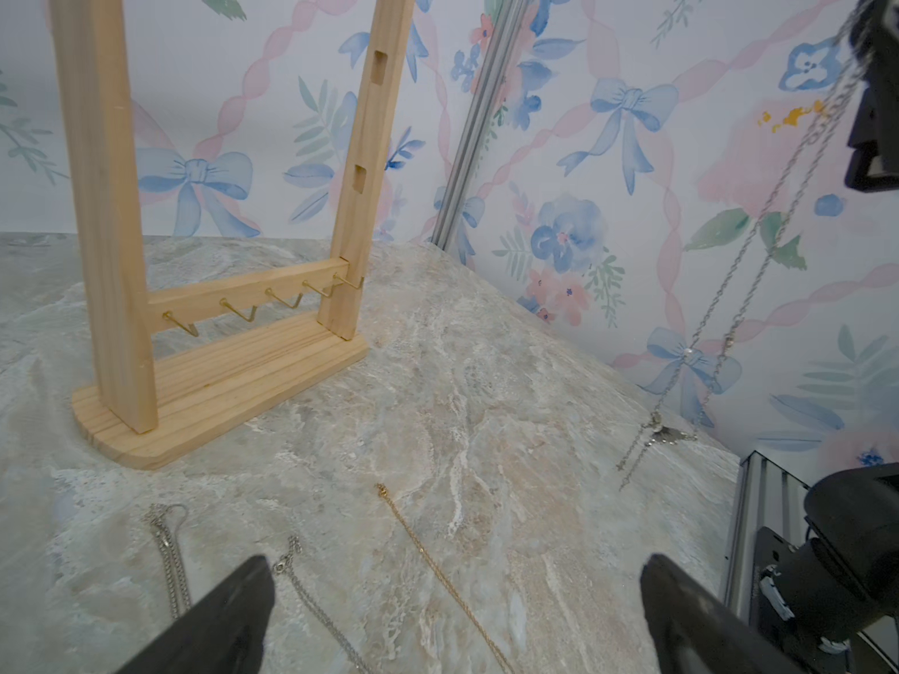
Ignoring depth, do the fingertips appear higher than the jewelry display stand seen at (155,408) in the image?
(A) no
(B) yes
(A)
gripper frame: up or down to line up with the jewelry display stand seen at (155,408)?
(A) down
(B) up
(A)
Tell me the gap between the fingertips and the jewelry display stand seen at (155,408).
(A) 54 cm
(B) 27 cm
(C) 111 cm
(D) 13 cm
(B)
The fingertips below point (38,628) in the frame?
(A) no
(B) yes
(A)
